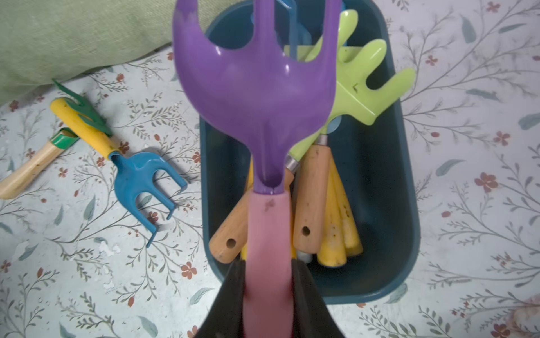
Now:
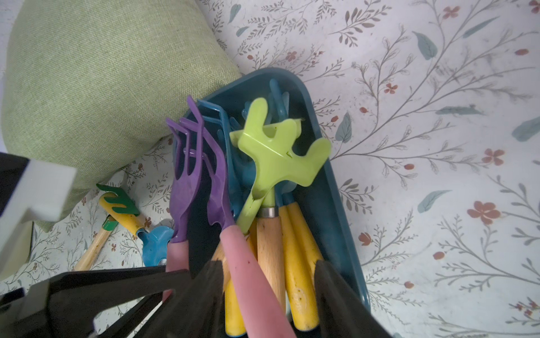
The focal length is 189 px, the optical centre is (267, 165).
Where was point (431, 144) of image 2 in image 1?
[456, 118]
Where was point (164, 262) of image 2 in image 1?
[143, 197]
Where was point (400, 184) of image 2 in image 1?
[424, 148]
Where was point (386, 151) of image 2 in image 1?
[417, 117]
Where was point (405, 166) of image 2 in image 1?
[432, 134]
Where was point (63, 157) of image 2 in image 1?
[15, 9]
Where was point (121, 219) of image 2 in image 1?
[86, 134]
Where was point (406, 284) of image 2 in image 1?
hidden
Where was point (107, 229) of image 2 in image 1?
[59, 145]
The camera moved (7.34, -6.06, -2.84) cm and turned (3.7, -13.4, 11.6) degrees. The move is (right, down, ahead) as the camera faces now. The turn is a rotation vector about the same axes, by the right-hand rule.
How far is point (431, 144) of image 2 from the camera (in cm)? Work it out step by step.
Match in image 1: (456, 118)
Lens distortion: small
Without the rotation = (456, 118) rotated by (-3.7, 13.4, -11.6) degrees = (548, 64)
Shift in x = 548 - 431 = 117 px
Pixels from centre = 548 - 267 = 281 px
Depth = (focal length * move right - pixels from centre * move ahead) / shift = (189 * 7.34 - 281 * (-2.84)) / 117 = (1387.26 - (-798.04)) / 117 = 2185.3 / 117 = 18.7 cm
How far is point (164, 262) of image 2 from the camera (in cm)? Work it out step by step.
Match in image 1: (143, 197)
Lens distortion: small, but non-square pixels can throw off triangulation
Depth: about 28.9 cm
